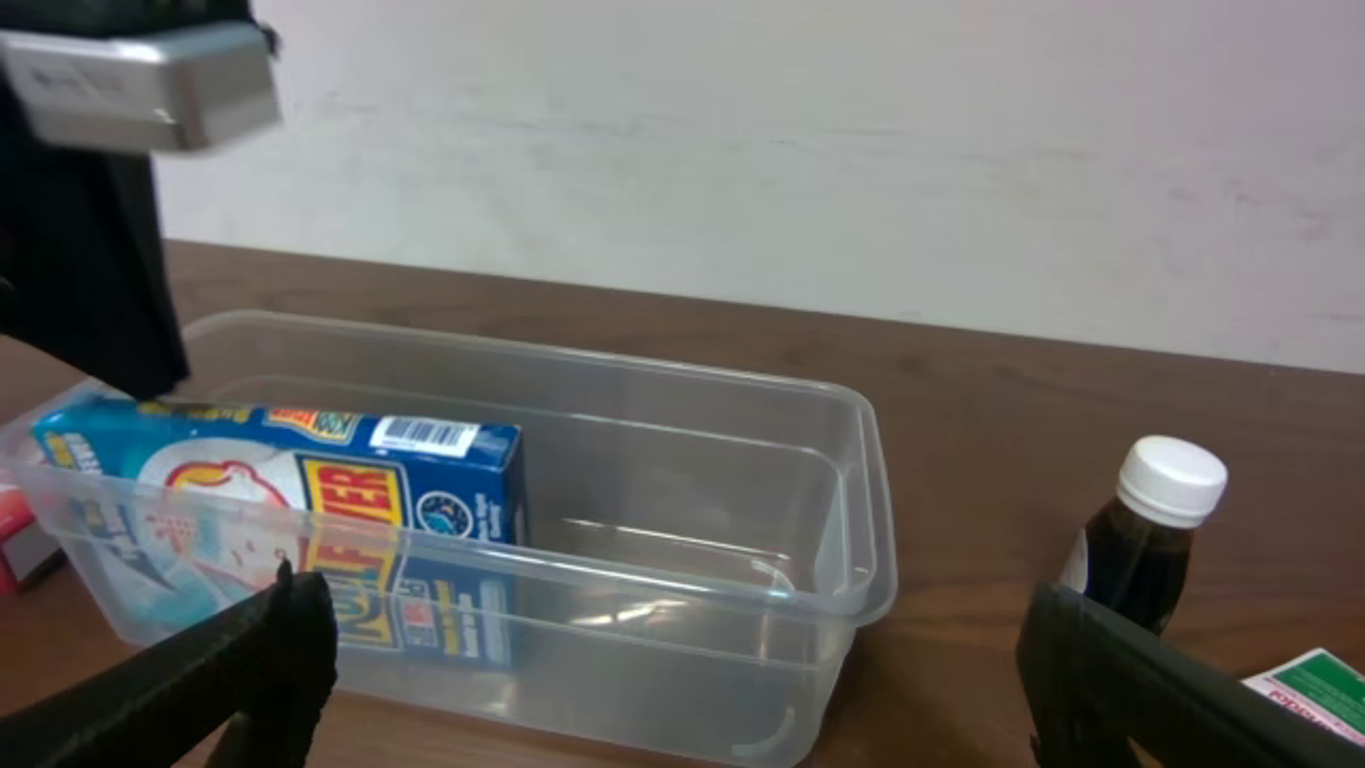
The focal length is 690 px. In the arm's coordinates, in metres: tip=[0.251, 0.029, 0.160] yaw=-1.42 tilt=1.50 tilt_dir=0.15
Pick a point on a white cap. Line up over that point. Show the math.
White cap: pixel (1174, 476)
Going straight down, the gripper lands: below the picture
Gap right in the picture: about 0.171 m
Gap up in the picture: about 0.128 m
Picture right, in the arm's axes = (cos(yaw), sin(yaw)) = (cos(-1.42), sin(-1.42)) = (0.150, -0.989)
Picture up, in the arm's axes = (-sin(yaw), cos(yaw)) = (0.989, 0.150)
Move = gap right * picture right + gap up * picture up = 0.171 * (0.150, -0.989) + 0.128 * (0.989, 0.150) = (0.152, -0.150) m
Goal = tip + move = (0.251, 0.029) + (0.152, -0.150) = (0.403, -0.121) m
Distance to move = sqrt(0.152^2 + (-0.150)^2) = 0.214 m
Already lined up (within 0.02 m)? 0.214 >= 0.02, so no
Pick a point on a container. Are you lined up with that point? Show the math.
Container: pixel (698, 579)
Going straight down, the gripper lands: below the picture
Gap right in the picture: about 0.006 m
Gap up in the picture: about 0.084 m
Picture right, in the arm's axes = (cos(yaw), sin(yaw)) = (cos(-1.42), sin(-1.42)) = (0.150, -0.989)
Picture up, in the arm's axes = (-sin(yaw), cos(yaw)) = (0.989, 0.150)
Move = gap right * picture right + gap up * picture up = 0.006 * (0.150, -0.989) + 0.084 * (0.989, 0.150) = (0.084, 0.007) m
Goal = tip + move = (0.251, 0.029) + (0.084, 0.007) = (0.335, 0.036) m
Distance to move = sqrt(0.084^2 + 0.007^2) = 0.084 m
Lined up (within 0.02 m)? 0.084 >= 0.02, so no
